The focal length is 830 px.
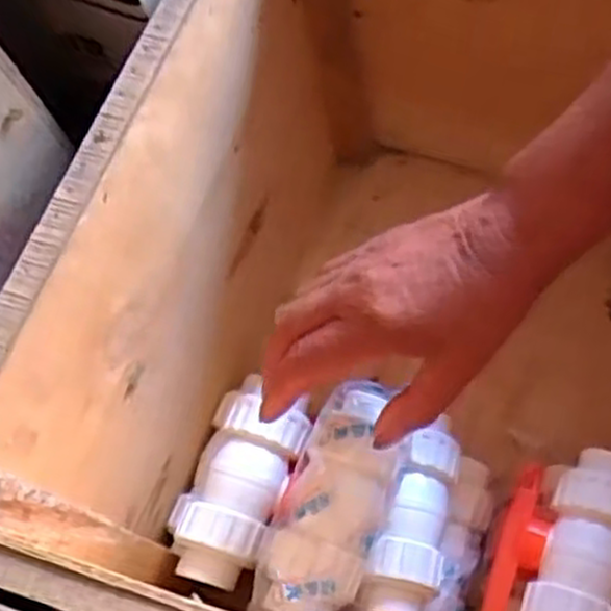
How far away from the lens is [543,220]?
1.147ft

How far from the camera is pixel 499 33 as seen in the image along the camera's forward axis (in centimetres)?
51.3

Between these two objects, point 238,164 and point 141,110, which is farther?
point 238,164

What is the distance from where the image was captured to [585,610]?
1.343 feet

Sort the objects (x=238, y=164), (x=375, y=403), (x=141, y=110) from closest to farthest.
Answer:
(x=141, y=110)
(x=375, y=403)
(x=238, y=164)

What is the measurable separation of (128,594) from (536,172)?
234 mm

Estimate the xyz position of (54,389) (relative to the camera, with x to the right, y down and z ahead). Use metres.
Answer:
(-0.109, 0.038, 0.391)

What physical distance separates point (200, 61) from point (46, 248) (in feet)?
0.442

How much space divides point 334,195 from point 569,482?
1.017 ft

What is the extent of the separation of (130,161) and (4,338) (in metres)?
0.099

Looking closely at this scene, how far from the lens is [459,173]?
670 millimetres

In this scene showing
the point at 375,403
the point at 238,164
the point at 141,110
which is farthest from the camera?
the point at 238,164

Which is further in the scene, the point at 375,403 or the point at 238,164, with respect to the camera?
the point at 238,164

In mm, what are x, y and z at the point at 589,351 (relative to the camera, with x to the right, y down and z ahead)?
(205, 33, 576)

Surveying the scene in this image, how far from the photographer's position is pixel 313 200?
64.4 cm

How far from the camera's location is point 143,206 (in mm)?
425

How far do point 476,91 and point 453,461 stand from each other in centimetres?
25.3

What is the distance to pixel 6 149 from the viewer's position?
422 mm

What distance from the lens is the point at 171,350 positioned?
1.583ft

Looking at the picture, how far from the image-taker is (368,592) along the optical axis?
1.433 ft

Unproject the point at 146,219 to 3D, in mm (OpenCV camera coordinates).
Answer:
(-76, -42, 430)

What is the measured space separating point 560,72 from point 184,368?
0.296 m
